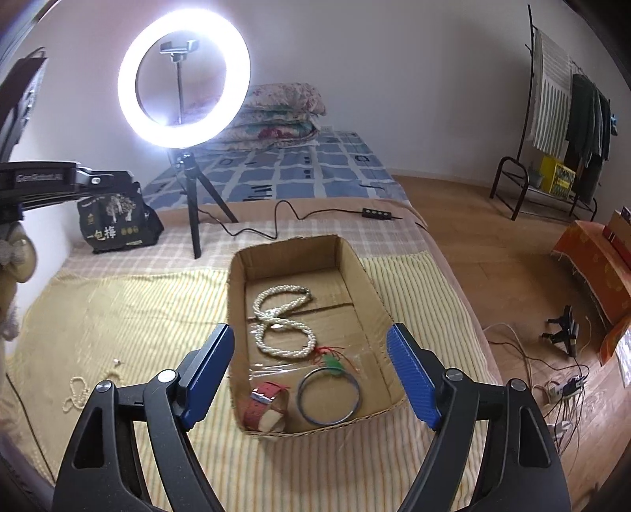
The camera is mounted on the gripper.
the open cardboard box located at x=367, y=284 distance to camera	30.2 cm
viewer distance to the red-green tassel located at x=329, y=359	26.9 cm
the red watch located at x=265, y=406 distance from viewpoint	18.4 cm
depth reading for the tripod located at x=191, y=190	41.3 cm
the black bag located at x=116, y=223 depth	43.1 cm
